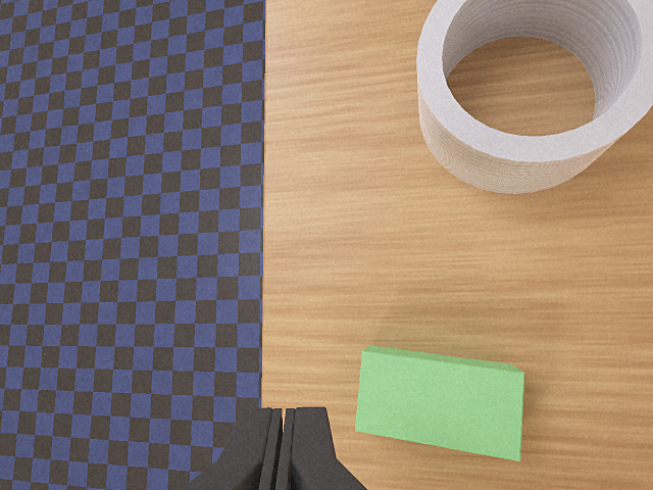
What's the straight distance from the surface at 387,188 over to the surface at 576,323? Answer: Measured point to point, the surface at 387,188 and the surface at 576,323 are 11.3 cm apart.
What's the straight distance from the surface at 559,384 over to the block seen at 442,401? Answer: Measured point to point, the surface at 559,384 and the block seen at 442,401 are 6.2 cm apart.
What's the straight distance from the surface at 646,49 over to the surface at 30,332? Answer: Measured point to point, the surface at 646,49 and the surface at 30,332 are 145.3 cm apart.
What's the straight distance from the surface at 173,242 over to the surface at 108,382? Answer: Measured point to point, the surface at 173,242 and the surface at 108,382 are 40.8 cm apart.
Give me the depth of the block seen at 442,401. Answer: The distance from the camera to the block seen at 442,401 is 18.0 cm.
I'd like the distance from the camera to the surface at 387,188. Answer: The depth of the surface at 387,188 is 22.9 cm.
